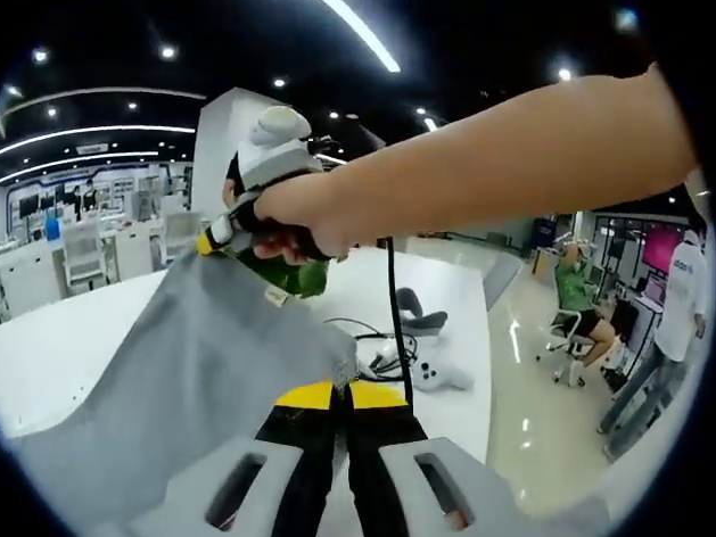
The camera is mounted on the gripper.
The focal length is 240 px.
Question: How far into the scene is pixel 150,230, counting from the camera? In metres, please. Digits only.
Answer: 1.79

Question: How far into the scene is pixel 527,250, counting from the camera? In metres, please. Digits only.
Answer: 5.60

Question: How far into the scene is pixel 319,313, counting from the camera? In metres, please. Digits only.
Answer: 0.68

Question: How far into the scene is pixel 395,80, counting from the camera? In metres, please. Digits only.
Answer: 2.59

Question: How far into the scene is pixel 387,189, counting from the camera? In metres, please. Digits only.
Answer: 0.14

